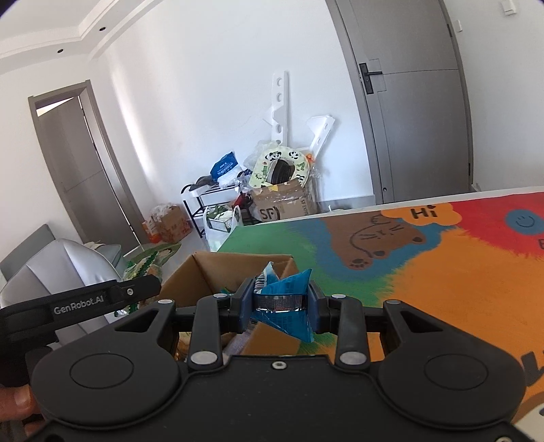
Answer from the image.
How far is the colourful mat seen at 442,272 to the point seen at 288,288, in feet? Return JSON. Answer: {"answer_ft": 0.9}
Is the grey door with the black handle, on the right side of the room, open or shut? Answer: Shut
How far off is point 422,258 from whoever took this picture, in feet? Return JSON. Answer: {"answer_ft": 1.1}
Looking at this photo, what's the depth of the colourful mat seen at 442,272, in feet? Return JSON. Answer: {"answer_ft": 1.0}
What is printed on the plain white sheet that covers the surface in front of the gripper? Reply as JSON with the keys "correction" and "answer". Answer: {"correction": "The covering is not plain white; it is multicoloured, with areas such as green, orange, red, blue and brown.", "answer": "Patches of different colours, with paw-like prints in places"}
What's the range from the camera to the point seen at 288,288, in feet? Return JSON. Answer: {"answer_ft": 0.4}
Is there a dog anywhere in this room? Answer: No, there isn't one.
